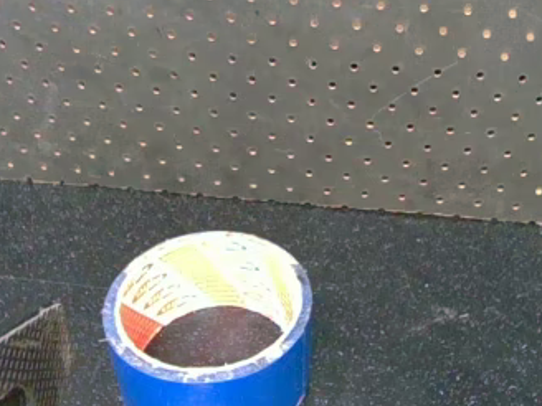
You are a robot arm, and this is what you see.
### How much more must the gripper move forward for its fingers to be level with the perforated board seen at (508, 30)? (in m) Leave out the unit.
0.236

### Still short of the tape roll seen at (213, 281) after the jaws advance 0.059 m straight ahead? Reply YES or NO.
YES

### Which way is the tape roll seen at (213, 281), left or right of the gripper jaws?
left

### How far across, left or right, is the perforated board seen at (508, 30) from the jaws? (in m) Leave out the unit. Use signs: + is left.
-0.103

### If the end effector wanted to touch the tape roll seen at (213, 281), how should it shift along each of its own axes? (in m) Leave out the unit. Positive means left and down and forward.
(0.059, 0.122, 0.139)

